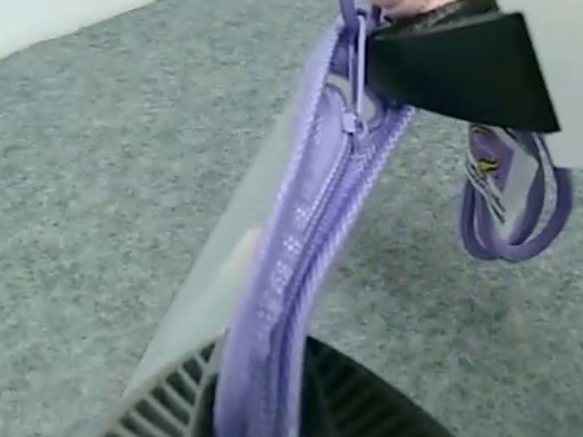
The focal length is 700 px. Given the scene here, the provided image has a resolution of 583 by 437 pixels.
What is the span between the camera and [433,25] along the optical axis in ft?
0.514

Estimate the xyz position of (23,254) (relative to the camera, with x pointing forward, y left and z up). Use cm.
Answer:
(37.1, 14.1, -1.9)

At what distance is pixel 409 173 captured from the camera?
44.0 cm

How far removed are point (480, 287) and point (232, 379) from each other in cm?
28.4

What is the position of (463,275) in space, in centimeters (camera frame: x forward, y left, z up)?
(38.0, -9.4, -3.1)

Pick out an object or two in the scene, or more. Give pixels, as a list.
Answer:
- purple-zippered translucent plastic pouch (325,198)

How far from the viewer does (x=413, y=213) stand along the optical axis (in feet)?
1.356

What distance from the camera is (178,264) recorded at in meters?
0.373

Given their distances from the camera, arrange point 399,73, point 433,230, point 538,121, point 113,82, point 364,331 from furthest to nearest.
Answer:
point 113,82 > point 433,230 > point 364,331 > point 399,73 > point 538,121

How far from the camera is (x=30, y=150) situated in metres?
0.431

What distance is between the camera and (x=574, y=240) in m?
0.405

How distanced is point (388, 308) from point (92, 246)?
16.2cm

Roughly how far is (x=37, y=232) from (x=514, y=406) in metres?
0.262

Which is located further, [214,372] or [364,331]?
[364,331]

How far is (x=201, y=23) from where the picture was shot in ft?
1.817

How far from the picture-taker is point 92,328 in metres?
0.340

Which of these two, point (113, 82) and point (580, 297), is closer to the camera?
point (580, 297)

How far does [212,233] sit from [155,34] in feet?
0.716
